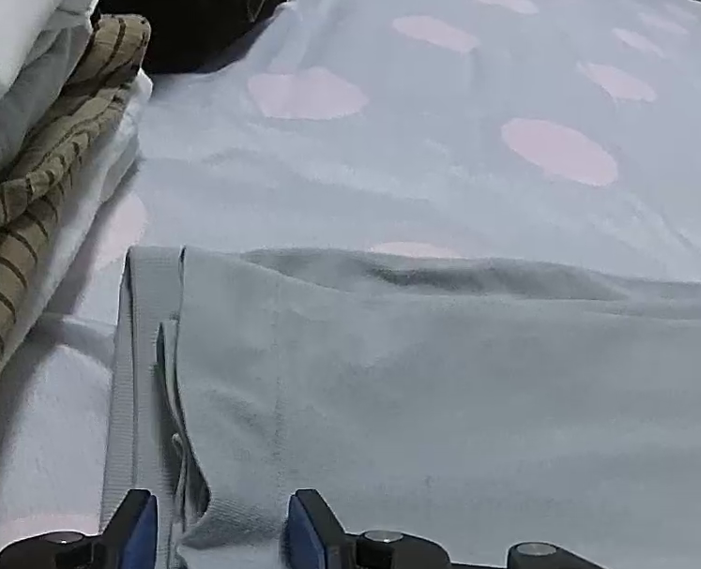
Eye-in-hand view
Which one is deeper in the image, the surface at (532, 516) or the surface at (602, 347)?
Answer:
the surface at (602, 347)
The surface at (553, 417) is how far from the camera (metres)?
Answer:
roughly 0.191m
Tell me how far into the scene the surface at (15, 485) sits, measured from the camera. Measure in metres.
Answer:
roughly 0.172m
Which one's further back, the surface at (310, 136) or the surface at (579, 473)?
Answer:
the surface at (310, 136)
